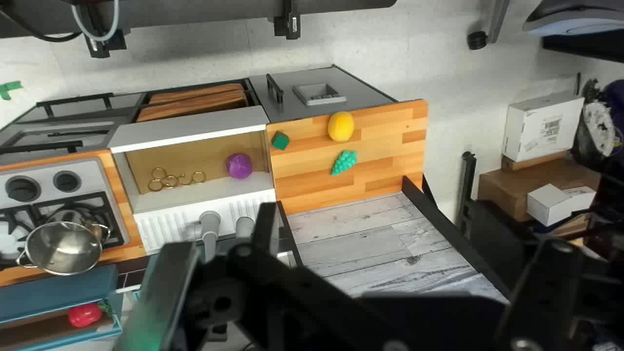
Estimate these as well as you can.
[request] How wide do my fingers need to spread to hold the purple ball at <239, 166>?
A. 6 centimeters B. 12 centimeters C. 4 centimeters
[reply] A
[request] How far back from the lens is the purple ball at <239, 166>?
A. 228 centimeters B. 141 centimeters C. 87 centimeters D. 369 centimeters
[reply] C
